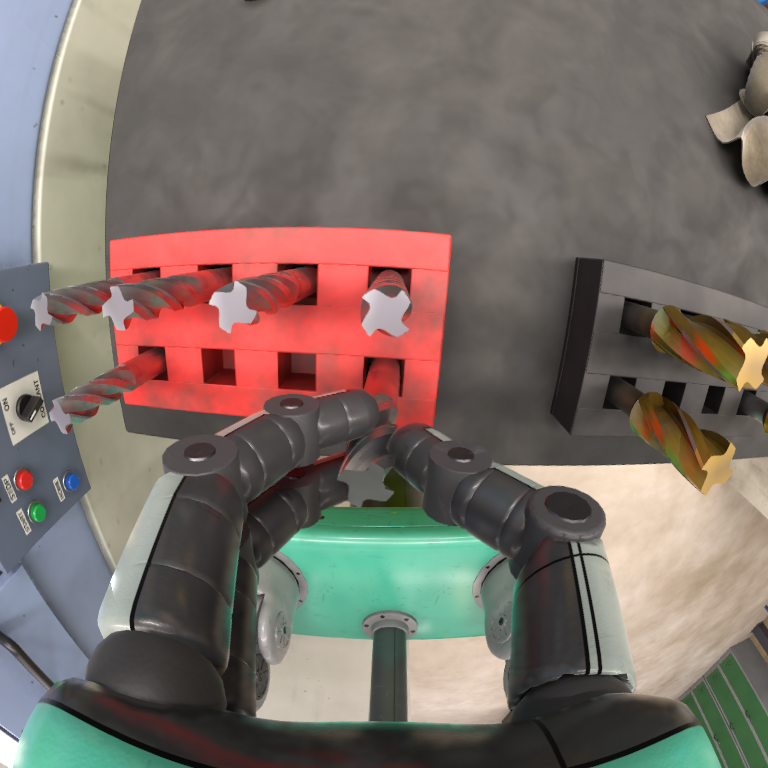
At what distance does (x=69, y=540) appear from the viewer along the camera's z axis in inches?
17.47

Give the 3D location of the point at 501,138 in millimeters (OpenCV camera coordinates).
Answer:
(69, -144, 183)

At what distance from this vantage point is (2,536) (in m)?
0.259

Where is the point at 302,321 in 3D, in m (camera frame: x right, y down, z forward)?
(-0.041, -0.032, 0.188)

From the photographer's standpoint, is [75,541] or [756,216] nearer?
[756,216]

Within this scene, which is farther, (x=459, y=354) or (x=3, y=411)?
(x=3, y=411)

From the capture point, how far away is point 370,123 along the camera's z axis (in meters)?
0.182

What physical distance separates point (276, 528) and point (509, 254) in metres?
0.191

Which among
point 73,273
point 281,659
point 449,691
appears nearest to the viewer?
point 281,659

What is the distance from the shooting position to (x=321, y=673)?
1083 millimetres

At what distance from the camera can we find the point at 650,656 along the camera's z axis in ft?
6.800

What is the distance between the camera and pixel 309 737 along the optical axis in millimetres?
25

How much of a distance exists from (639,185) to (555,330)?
4.66 inches

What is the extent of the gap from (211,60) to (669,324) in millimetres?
307

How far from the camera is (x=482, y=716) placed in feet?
7.513

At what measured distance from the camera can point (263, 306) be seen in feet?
0.387

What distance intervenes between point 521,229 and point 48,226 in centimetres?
59.3

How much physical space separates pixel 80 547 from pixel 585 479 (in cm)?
169.1

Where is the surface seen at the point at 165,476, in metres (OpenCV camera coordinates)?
(-0.043, 0.018, 0.065)

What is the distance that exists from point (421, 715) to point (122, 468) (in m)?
3.134

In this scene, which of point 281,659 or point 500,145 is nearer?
point 500,145

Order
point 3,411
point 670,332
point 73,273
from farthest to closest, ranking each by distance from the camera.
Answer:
point 73,273 → point 3,411 → point 670,332

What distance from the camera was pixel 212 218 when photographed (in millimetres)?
202
